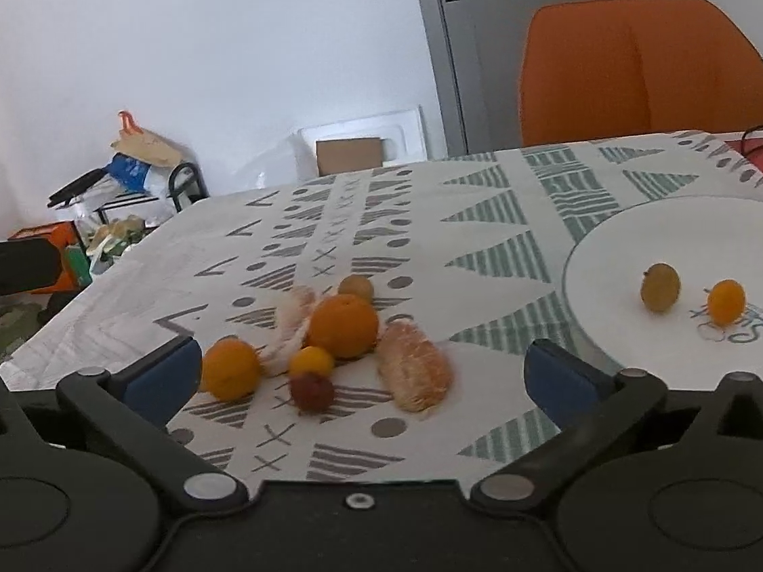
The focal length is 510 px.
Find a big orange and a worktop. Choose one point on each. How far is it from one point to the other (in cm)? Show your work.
Big orange: pixel (343, 325), depth ≈ 30.4 cm
Worktop: pixel (481, 193), depth ≈ 48.6 cm
Offset across the image ≈ 15.7 cm
Depth offset = 48.6 - 30.4 = 18.2 cm
Distance = sqrt(offset across the image^2 + depth offset^2) = sqrt(15.7^2 + 18.2^2) = 24.0 cm
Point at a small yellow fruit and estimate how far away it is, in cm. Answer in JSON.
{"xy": [312, 360], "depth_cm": 29.1}
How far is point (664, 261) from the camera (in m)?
0.29
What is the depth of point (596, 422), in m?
0.07
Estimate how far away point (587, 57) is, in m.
0.74
